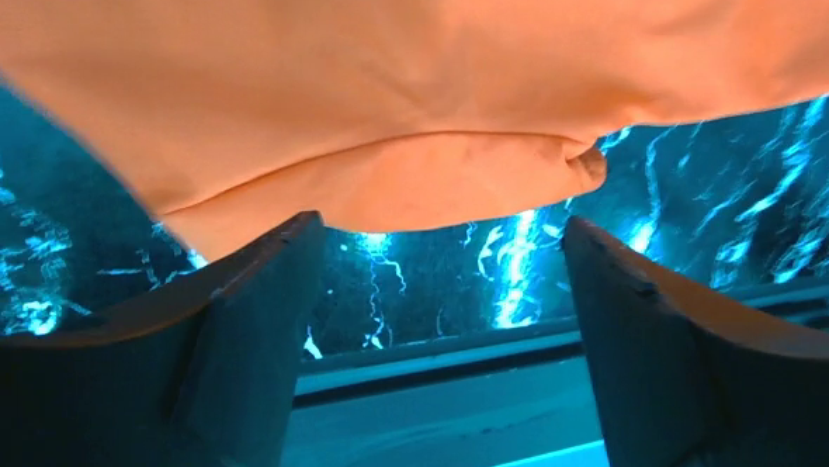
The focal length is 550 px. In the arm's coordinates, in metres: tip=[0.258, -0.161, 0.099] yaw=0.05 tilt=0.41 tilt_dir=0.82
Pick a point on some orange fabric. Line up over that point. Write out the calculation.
Orange fabric: at (385, 20)
Spot straight below the gripper: (390, 102)
Error right in the image: about 0.001 m
Error up in the image: about 0.027 m
Image right, in the arm's axes = (cos(yaw), sin(yaw)) = (cos(0.05), sin(0.05)) = (0.999, 0.050)
Image up, in the arm's axes = (-sin(yaw), cos(yaw)) = (-0.050, 0.999)
Move = error right * image right + error up * image up = 0.001 * (0.999, 0.050) + 0.027 * (-0.050, 0.999) = (0.000, 0.027) m
Target = tip + move = (0.258, -0.161) + (0.000, 0.027) = (0.258, -0.134) m
Distance to move = sqrt(0.000^2 + 0.027^2) = 0.027 m
Lined up before moving (within 0.02 m)? 0.027 >= 0.02, so no
